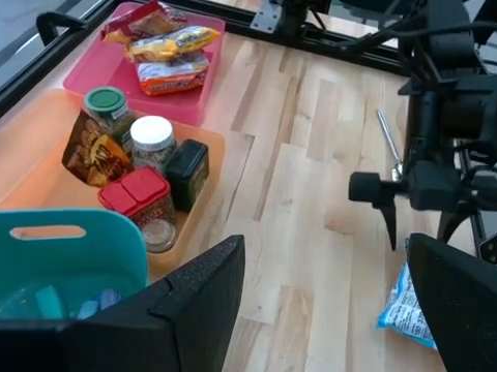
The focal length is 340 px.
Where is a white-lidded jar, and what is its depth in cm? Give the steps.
Pixel: (151, 130)
Edge pixels: (153, 116), (153, 166)
Size in pixels = 166 - 116 = 50 px
Physical size ≈ 5.9 cm
Distance from the camera = focal length × physical size / size in pixels = 340 × 5.9 / 50 = 40.1 cm
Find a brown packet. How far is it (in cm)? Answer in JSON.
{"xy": [95, 160], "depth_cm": 37.8}
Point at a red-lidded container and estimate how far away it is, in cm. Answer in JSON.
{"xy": [135, 196], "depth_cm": 35.7}
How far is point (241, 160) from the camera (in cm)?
51.8
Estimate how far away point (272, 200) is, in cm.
48.5
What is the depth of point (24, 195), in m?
0.420
